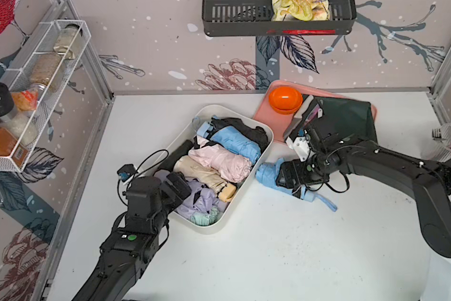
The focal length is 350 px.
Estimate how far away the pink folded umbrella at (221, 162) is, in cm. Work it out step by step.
Opposite edges: (193, 148), (249, 175)
True span ≈ 17.0 cm
Apparent span = sqrt((249 - 193)^2 + (175 - 148)^2) = 62 px
Depth = focal length * true span / apparent span = 350 * 17.0 / 62 = 96.0 cm
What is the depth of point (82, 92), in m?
1.13
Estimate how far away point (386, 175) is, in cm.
61.0
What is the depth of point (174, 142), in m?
1.00
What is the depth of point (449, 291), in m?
0.58
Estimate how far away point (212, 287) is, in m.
0.84
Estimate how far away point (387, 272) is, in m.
0.84
